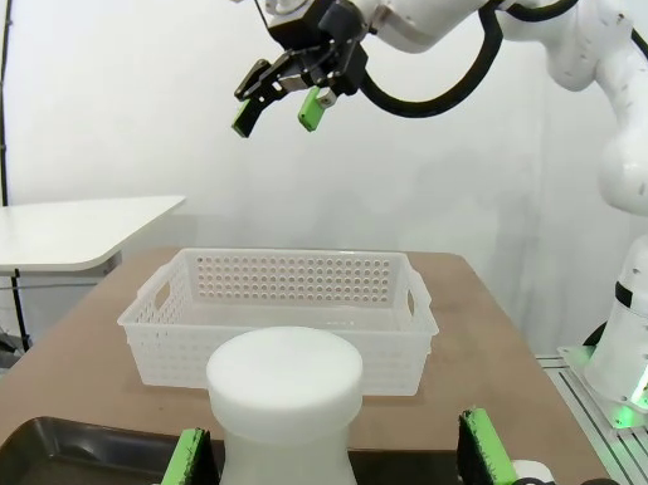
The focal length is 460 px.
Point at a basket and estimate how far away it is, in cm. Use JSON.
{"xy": [209, 295], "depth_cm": 58.5}
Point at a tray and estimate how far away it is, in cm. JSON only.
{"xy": [58, 468], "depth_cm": 30.7}
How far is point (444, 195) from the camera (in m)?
1.302
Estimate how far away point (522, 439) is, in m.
0.353
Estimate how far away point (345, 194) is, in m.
1.331
